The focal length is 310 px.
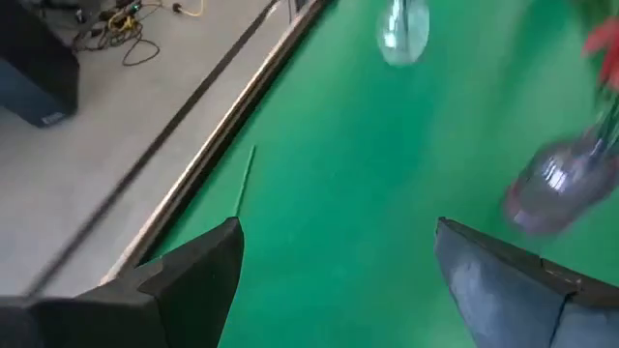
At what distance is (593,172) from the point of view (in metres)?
0.234

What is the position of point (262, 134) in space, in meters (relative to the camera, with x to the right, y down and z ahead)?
(-0.072, -0.061, 0.456)

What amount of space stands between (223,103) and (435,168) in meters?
1.539

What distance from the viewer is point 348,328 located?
31.1 cm

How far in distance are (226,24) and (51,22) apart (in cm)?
156.8

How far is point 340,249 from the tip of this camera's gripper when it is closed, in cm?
25.1

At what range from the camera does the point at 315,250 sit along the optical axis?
356 millimetres

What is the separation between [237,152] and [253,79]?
0.414 ft

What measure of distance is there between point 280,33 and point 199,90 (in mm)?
603

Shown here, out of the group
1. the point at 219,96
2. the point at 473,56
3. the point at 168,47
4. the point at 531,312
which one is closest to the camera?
the point at 531,312

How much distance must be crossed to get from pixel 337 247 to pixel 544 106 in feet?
1.033

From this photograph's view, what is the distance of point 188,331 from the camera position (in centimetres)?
6.9

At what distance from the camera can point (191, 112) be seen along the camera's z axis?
1.736 meters

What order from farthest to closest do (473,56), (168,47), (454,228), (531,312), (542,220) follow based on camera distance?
(168,47), (473,56), (542,220), (454,228), (531,312)

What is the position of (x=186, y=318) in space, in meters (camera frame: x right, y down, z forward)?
(-0.028, 0.031, 0.068)

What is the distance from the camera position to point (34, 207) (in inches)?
63.21

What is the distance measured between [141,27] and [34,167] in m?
1.200

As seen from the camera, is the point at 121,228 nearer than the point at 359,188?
No

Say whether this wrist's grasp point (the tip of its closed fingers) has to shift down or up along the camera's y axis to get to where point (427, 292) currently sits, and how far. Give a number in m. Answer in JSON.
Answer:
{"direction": "down", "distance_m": 0.097}

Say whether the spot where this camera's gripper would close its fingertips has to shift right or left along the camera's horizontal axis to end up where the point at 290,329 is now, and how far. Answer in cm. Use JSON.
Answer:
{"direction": "left", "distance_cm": 3.2}

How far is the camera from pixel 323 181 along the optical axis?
1.309 feet

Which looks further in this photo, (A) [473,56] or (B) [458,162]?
(A) [473,56]

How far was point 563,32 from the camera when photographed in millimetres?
441

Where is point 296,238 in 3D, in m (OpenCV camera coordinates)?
(-0.019, 0.072, 0.369)

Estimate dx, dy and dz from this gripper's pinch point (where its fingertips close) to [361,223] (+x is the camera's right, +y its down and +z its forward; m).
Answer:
(0.046, 0.035, 0.252)

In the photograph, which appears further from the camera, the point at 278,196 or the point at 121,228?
the point at 121,228

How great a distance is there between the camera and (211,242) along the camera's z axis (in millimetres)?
84
